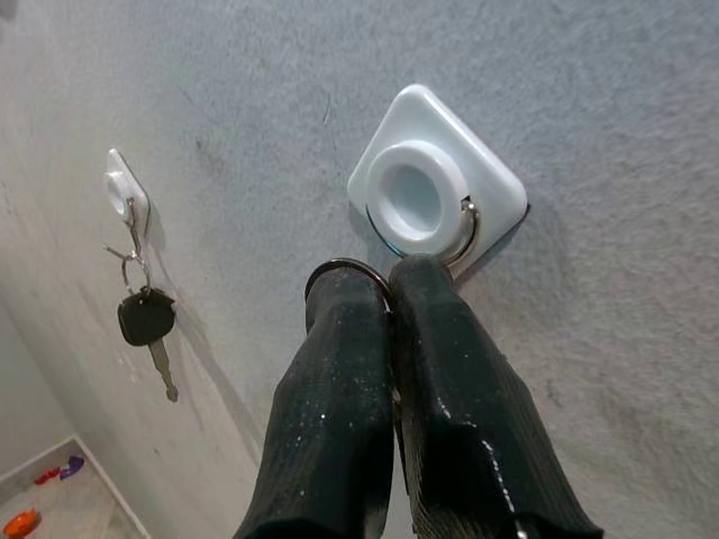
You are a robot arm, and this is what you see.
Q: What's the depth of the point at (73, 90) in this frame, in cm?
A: Approximately 26.8 cm
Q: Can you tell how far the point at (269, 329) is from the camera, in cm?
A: Approximately 20.7 cm
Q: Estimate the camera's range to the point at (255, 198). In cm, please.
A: Approximately 17.3 cm
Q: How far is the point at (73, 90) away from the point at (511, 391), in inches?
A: Approximately 12.0 in
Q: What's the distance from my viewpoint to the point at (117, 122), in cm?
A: Approximately 24.0 cm
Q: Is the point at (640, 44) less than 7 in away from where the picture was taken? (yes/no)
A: Yes
